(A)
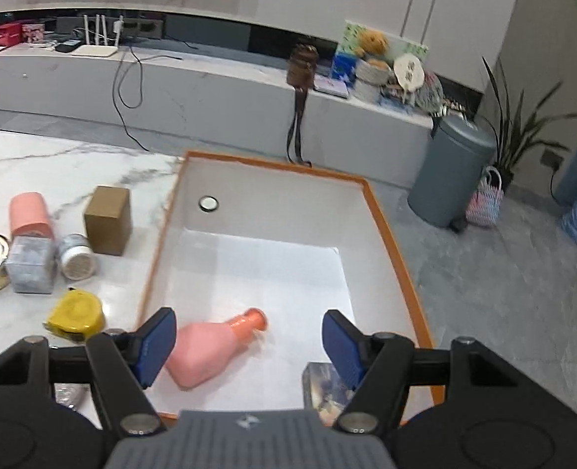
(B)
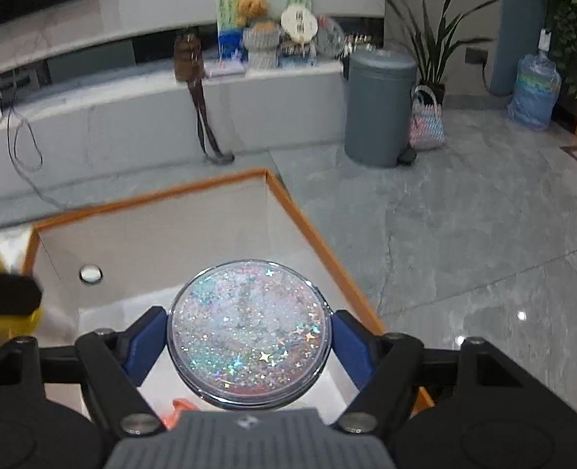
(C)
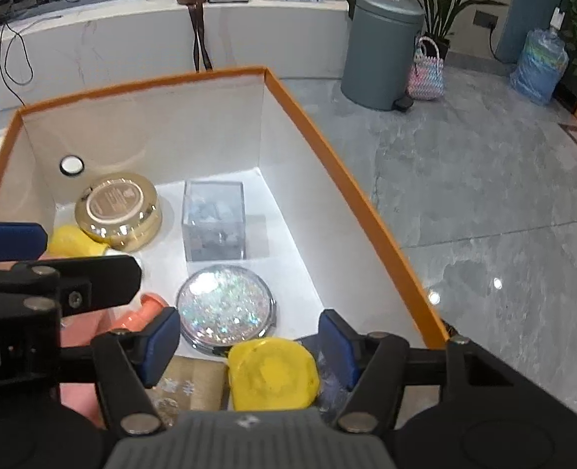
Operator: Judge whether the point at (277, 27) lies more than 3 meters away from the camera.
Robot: no
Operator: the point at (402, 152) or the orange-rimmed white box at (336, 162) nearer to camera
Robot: the orange-rimmed white box at (336, 162)
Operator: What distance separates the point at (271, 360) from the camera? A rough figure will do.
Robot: 0.2 meters
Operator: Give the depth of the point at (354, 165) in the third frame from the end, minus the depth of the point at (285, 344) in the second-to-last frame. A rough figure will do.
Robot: 1.4 meters
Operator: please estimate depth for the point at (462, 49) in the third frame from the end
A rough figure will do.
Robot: 1.4 meters
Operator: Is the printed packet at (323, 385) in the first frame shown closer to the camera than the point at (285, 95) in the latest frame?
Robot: no
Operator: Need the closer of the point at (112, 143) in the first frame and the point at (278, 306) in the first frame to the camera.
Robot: the point at (278, 306) in the first frame
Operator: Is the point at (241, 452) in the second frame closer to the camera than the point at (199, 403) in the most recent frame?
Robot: yes
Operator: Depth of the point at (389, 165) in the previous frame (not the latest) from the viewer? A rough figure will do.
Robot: 1.3 meters
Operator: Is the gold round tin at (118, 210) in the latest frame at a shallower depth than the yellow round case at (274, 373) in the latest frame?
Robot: no
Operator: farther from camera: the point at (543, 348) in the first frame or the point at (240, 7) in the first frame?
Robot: the point at (240, 7) in the first frame
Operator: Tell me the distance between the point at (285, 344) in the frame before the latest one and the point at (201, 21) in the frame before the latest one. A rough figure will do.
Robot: 1.5 meters
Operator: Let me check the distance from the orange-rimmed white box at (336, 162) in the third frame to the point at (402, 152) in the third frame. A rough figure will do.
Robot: 1.0 meters
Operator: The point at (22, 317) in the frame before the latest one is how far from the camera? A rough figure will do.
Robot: 0.1 meters
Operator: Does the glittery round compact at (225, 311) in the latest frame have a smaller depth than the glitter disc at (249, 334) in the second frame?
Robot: no
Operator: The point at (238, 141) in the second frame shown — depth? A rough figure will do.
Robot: 1.4 meters
